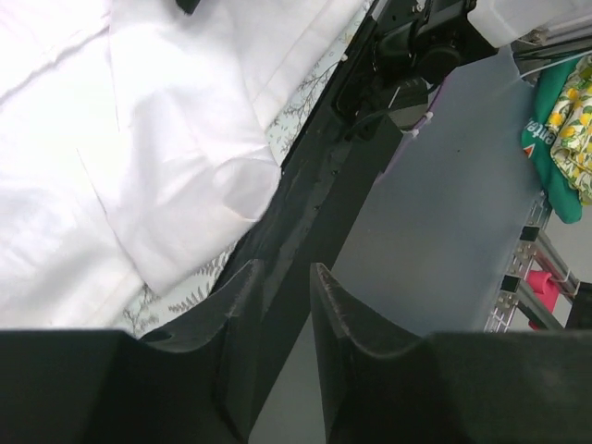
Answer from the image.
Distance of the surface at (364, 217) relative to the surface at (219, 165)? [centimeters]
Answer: It's about 20.8 centimetres.
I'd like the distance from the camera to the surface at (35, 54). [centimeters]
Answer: 26.4 centimetres or so.
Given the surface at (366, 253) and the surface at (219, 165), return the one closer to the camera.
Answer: It's the surface at (219, 165).
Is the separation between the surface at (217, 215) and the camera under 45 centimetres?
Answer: Yep.
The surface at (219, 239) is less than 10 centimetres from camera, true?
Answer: Nope.
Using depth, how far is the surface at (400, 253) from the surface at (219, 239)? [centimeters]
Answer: 27.7 centimetres or so.
